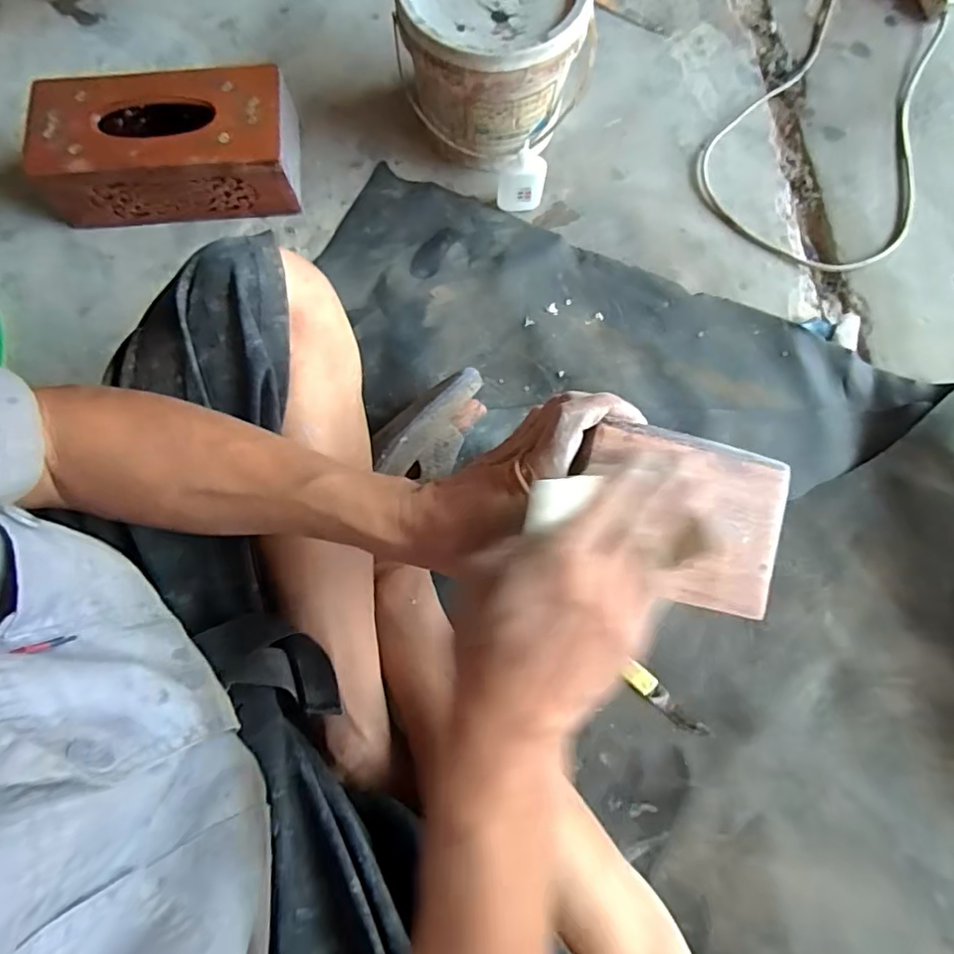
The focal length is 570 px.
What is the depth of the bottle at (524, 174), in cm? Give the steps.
Edge pixels: (524, 146), (524, 213)
Physical size ≈ 7.7 cm
Apparent size = 213 − 146 = 67 px
Depth = focal length × physical size / apparent size = 570 × 7.7 / 67 = 65.5 cm
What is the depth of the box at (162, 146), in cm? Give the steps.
Edge pixels: (22, 157), (299, 139)
Physical size ≈ 31.2 cm
Apparent size = √((299 − 22)² + (157 − 139)²) = 278 px
Depth = focal length × physical size / apparent size = 570 × 31.2 / 278 = 64.0 cm
